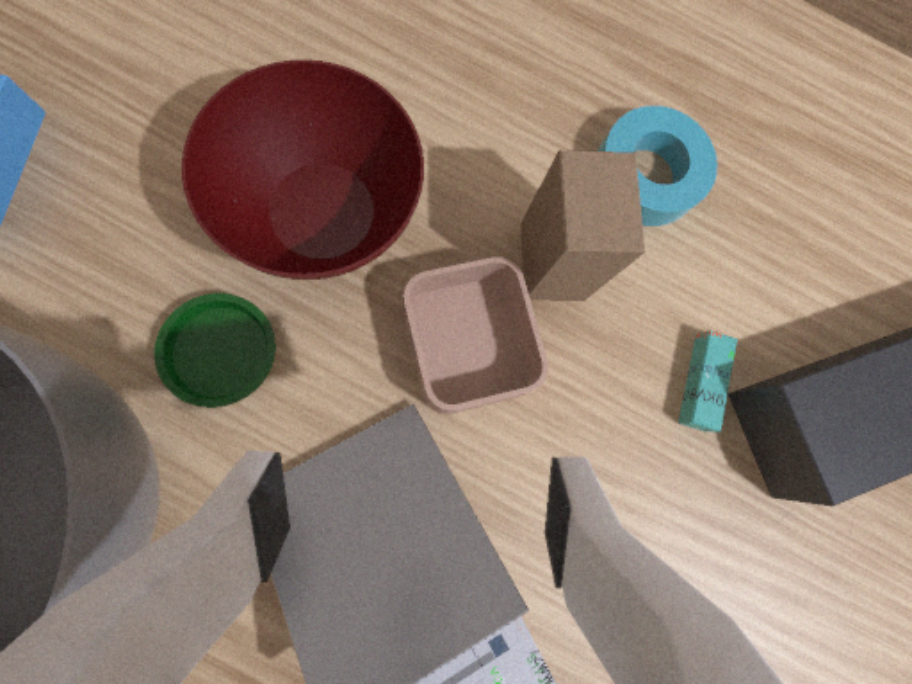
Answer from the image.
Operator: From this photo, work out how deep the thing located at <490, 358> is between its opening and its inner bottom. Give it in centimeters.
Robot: 2.6
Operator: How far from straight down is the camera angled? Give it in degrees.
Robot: 12
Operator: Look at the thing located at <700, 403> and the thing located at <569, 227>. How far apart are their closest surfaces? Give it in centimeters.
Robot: 6.4
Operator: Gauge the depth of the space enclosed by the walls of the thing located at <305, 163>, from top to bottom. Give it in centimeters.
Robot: 4.6
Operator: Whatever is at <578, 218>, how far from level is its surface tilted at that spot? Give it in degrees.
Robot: 0
